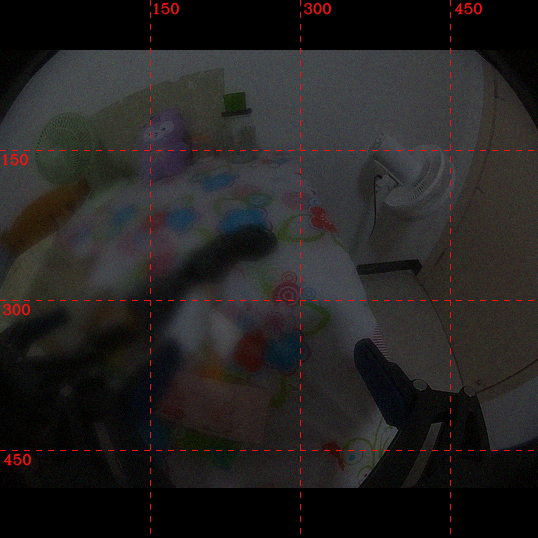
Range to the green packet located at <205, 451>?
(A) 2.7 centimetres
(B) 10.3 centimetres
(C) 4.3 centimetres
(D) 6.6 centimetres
(B)
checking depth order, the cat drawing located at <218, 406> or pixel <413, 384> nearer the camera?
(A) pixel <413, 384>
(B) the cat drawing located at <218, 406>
(A)
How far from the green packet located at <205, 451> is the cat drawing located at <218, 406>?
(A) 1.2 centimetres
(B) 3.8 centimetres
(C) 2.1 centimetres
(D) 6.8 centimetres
(B)
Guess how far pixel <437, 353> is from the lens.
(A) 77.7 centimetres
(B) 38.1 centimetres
(A)
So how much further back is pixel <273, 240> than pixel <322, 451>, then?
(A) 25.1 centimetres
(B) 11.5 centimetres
(B)
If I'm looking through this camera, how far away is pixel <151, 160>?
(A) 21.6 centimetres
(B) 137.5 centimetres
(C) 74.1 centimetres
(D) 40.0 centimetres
(D)
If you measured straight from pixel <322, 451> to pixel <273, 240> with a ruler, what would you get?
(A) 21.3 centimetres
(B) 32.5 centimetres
(A)
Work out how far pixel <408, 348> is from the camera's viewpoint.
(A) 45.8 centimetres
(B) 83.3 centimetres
(B)
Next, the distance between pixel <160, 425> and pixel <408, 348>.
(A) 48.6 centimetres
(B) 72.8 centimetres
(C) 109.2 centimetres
(C)
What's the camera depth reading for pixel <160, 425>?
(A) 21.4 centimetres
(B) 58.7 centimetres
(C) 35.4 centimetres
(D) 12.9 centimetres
(D)
